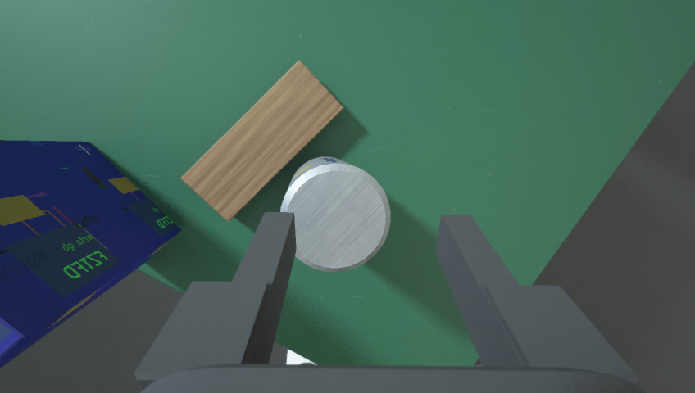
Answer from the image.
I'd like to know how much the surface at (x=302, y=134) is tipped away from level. 0 degrees
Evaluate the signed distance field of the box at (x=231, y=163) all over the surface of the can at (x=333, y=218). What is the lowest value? 1.0 cm
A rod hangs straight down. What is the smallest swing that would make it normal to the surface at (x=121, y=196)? 90 degrees
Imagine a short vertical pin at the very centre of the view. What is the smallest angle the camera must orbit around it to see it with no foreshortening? 79 degrees
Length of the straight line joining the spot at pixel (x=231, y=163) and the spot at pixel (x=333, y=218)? 13.0 cm
